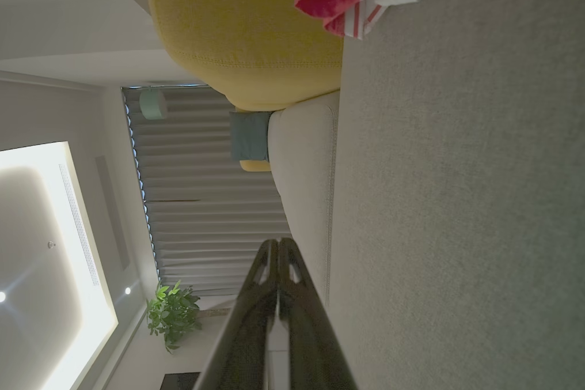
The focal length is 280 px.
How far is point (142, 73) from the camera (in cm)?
246.7
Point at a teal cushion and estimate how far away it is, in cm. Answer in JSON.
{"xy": [243, 149], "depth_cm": 282.2}
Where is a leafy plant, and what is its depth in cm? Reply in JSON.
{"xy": [172, 307], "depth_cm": 353.6}
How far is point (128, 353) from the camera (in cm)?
338.4
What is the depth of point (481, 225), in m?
0.14
